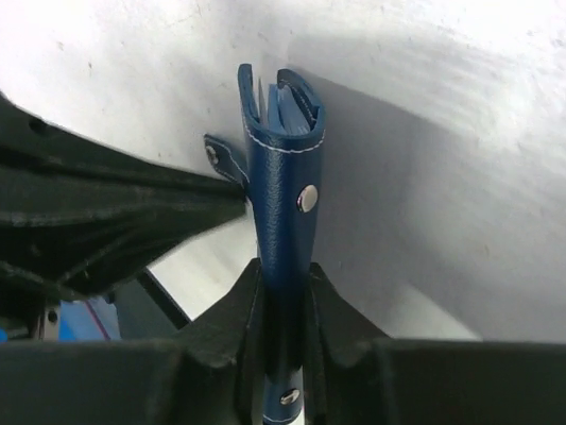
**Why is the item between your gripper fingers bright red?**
It isn't bright red; it is dark blue.

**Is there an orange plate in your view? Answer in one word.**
No

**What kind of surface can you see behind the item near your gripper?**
A plain, pale surface

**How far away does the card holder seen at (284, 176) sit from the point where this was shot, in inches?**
3.9 in.

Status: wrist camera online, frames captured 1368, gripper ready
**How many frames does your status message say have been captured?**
1368 frames

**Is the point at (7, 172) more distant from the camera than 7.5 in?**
No.

